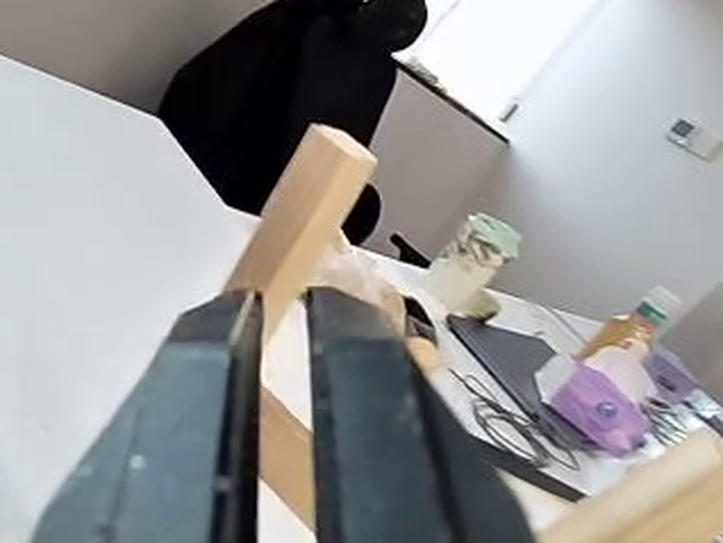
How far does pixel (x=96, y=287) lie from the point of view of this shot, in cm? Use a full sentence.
In camera coordinates, pixel (x=96, y=287) has a depth of 50.2 centimetres.
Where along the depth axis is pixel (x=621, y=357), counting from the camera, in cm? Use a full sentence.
From the lens, pixel (x=621, y=357) is about 94.5 centimetres away.
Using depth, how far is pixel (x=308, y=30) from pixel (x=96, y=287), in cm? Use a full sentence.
The distance from pixel (x=308, y=30) to pixel (x=96, y=287) is 92.3 centimetres.
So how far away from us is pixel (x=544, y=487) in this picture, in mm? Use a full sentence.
The z-distance from the camera to pixel (x=544, y=487) is 745 millimetres.
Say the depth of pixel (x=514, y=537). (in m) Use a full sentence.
In this image, the depth of pixel (x=514, y=537) is roughly 0.063 metres.
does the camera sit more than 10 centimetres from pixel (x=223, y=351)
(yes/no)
no
